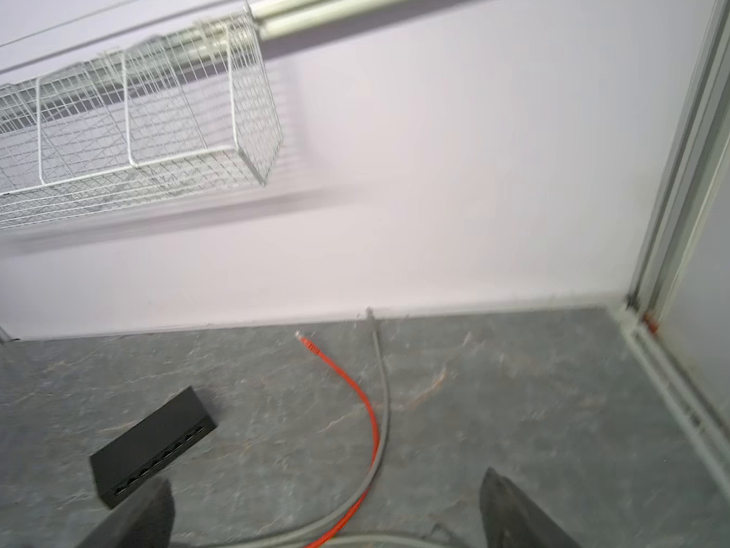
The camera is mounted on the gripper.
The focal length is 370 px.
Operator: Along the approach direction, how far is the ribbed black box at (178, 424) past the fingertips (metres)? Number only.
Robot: 0.281
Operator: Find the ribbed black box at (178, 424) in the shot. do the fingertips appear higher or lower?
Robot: lower
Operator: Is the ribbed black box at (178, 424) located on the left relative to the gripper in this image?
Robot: yes
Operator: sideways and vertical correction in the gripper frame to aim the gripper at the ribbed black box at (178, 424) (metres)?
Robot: left 0.183, down 0.264
